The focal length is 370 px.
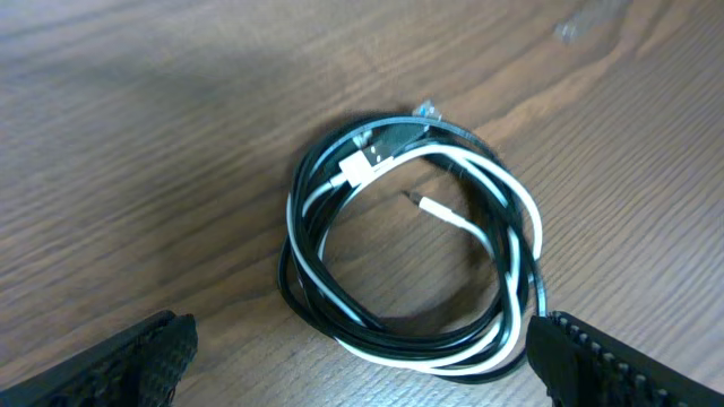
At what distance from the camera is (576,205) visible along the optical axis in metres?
0.218

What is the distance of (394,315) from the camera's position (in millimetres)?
186

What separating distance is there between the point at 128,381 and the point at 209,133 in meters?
0.155

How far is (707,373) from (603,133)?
146 millimetres

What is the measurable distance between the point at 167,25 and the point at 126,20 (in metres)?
0.024

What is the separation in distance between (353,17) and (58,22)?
176 mm

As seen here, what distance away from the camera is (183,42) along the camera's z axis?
0.220m

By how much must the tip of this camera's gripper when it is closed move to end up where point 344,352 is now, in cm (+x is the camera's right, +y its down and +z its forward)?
(-0.9, 3.8, 8.3)

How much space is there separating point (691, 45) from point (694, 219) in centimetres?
14.0

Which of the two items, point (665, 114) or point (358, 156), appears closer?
point (358, 156)

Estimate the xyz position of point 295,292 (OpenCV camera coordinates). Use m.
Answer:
(-0.035, 0.044, 0.184)

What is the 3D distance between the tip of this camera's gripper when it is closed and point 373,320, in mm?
83

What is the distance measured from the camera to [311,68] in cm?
22.5

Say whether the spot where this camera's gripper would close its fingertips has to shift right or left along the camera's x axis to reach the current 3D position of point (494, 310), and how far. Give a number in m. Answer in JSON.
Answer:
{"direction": "right", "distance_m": 0.061}

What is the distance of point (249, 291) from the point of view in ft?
0.596

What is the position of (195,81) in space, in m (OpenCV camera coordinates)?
(-0.099, -0.071, 0.213)

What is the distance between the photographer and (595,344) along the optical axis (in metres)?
0.075

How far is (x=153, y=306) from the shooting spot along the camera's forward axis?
0.572ft

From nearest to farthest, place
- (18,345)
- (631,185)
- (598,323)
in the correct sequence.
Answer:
(18,345) < (598,323) < (631,185)

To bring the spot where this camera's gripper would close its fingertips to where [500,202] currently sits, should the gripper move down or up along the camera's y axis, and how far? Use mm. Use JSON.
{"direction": "up", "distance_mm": 34}

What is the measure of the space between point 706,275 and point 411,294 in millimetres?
179

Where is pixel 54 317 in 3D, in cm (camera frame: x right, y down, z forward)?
(-14.3, 5.2, 16.8)

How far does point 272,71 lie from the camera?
221 mm

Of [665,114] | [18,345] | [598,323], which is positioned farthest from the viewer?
[665,114]

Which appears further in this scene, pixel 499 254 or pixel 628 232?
pixel 628 232

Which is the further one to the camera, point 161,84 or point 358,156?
point 161,84

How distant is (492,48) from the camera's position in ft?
0.809
